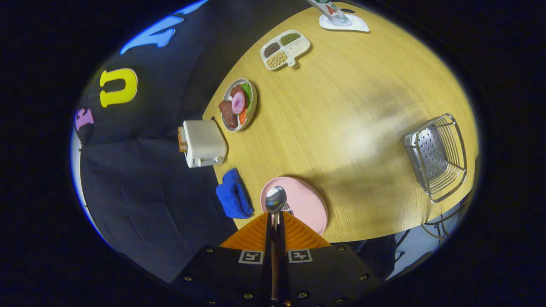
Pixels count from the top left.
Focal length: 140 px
Query: Order the wooden worktop located at (341,119) and the pink plate located at (304,201) by distance to the camera: which is closest?
Result: the wooden worktop
Query: So how far is point (315,81) from the crumpled blue cloth located at (233,195)? A rough figure will do.
Result: 17 inches
Query: Figure out whether the crumpled blue cloth located at (233,195) or point (221,167) is nearer the camera.
Result: the crumpled blue cloth located at (233,195)
Query: Depth of point (285,228) from the viewer? A rough figure will do.
Result: 4 inches
